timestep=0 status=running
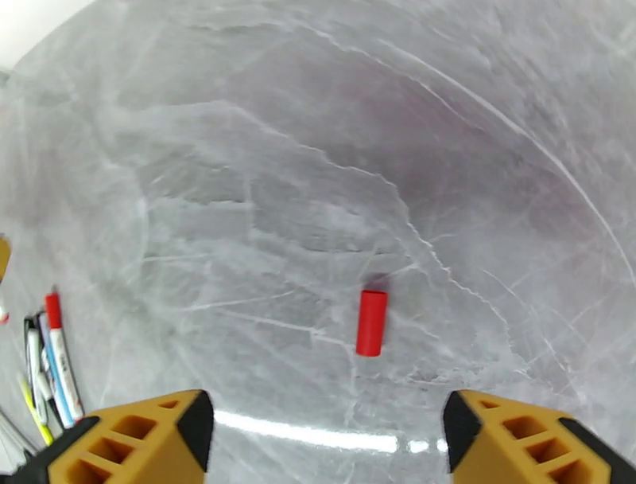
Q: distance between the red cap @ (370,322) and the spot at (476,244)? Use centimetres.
8.1 cm

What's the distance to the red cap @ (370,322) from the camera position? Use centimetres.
19.2 cm

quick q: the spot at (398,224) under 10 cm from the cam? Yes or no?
no

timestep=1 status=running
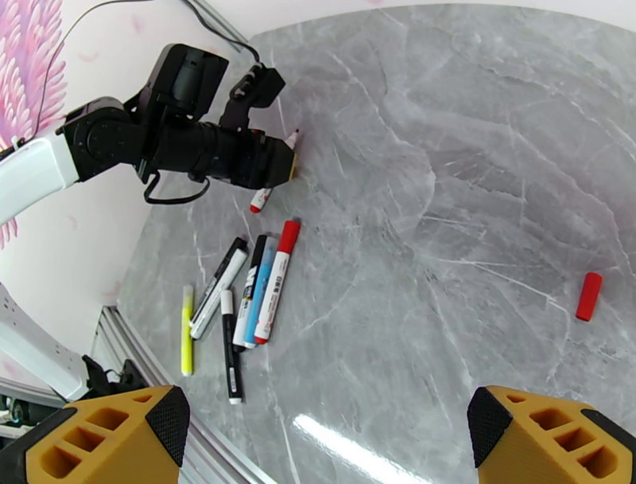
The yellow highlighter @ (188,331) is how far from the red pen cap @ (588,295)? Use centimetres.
47.4 cm

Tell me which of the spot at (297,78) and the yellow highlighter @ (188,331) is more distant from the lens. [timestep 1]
the spot at (297,78)

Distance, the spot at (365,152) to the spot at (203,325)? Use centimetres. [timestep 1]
30.4 cm

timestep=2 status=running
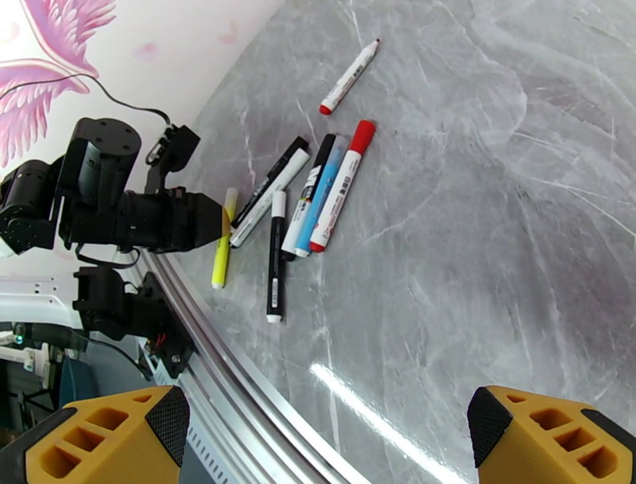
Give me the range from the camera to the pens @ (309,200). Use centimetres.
34.6 cm

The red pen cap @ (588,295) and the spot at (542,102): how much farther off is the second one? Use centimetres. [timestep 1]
8.0 cm

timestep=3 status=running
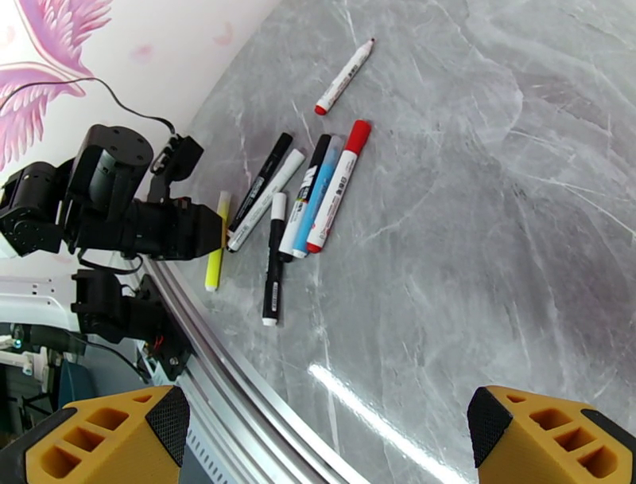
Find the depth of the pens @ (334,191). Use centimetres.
32.6 cm

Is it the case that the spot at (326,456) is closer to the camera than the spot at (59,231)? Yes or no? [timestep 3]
no

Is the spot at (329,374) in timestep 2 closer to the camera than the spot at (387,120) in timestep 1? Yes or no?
yes

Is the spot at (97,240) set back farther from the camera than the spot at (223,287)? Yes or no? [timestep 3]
no

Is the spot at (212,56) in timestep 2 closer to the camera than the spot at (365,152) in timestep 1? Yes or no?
no

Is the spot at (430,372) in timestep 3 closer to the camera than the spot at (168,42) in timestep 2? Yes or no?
yes

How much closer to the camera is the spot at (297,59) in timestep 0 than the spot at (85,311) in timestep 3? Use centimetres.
9.9 cm

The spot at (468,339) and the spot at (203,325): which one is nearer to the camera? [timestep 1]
the spot at (468,339)

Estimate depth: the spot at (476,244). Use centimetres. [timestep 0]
19.5 cm

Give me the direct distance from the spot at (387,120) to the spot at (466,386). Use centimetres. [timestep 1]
30.6 cm

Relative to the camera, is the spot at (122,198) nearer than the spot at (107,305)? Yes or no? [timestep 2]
yes

